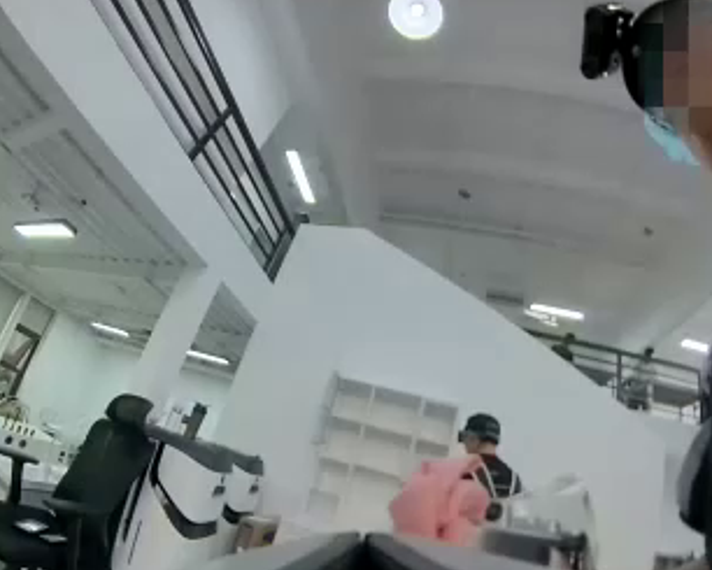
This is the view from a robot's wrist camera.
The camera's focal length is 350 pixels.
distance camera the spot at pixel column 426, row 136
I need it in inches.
207.3 in
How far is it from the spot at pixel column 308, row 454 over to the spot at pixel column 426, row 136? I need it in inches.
186.4 in
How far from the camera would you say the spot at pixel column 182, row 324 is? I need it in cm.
267.4 cm
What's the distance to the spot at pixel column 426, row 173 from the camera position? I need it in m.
5.833 m
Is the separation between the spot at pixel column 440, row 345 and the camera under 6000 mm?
yes
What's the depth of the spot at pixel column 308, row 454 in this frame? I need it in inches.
105.4 in
